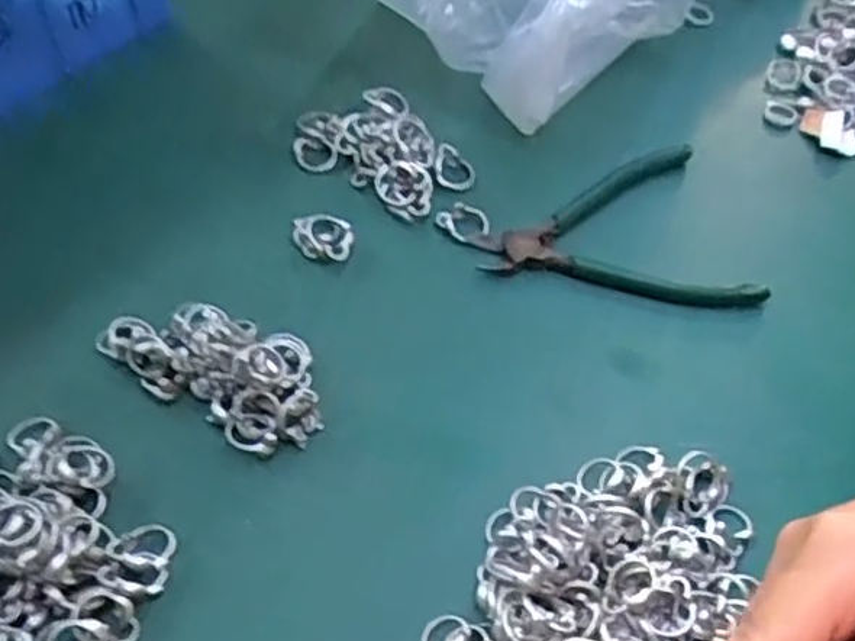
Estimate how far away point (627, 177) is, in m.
0.461
